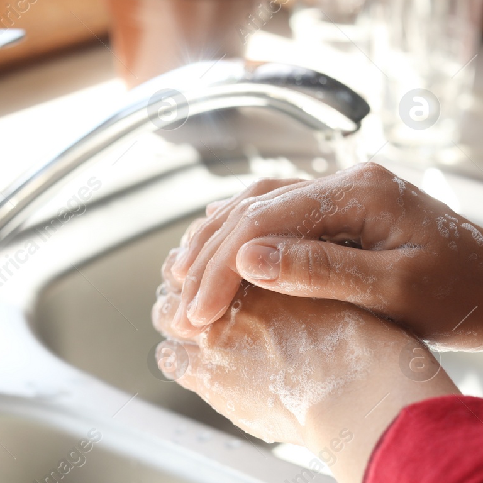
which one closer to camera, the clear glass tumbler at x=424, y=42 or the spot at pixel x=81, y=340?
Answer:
spot at pixel x=81, y=340
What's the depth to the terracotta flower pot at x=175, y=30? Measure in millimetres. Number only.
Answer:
845
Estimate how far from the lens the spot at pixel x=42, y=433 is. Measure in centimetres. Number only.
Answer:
65.2
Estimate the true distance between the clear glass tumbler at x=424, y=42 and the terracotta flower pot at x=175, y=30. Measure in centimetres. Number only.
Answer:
16.9
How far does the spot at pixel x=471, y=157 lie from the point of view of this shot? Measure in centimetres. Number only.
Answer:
87.0
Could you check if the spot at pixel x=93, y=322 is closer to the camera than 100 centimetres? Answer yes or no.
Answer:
Yes
